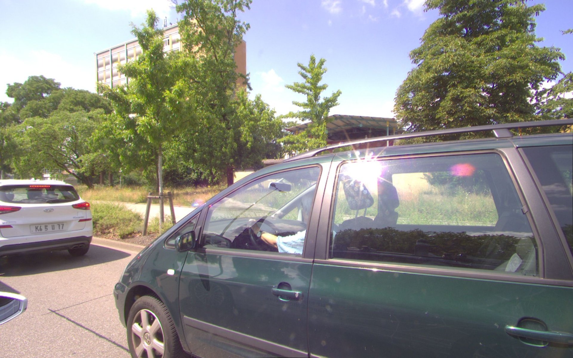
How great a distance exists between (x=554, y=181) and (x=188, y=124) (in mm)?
8595

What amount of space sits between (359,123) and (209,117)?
41870 millimetres

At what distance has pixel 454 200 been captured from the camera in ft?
4.34

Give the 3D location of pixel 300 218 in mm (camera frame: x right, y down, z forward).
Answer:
(158, 386, 3417)

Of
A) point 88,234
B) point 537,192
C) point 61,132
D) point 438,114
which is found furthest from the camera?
point 61,132

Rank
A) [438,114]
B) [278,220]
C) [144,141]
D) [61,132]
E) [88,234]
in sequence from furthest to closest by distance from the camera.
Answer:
[61,132] > [438,114] > [144,141] > [88,234] > [278,220]

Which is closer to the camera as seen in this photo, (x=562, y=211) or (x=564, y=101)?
(x=562, y=211)

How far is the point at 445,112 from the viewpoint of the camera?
12.7 meters

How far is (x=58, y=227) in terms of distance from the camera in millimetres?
5598

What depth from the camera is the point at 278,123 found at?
1766cm

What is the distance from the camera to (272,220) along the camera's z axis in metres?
3.30

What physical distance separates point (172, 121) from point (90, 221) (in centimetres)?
288

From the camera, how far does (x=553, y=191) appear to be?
1.20 meters

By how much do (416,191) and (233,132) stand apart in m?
18.7

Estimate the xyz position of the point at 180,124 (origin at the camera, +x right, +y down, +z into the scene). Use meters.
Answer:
(-2.96, -1.59, 8.12)

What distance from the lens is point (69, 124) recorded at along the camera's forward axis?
26.3 metres

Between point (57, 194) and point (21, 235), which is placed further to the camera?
point (57, 194)

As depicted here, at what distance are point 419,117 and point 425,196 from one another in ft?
47.9

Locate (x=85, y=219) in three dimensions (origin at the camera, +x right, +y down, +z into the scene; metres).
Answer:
(-4.14, 0.69, 6.01)

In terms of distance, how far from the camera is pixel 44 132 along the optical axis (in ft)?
87.1

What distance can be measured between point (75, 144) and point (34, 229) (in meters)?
27.0

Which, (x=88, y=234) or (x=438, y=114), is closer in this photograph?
(x=88, y=234)

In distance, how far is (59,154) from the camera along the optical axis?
31.9 m
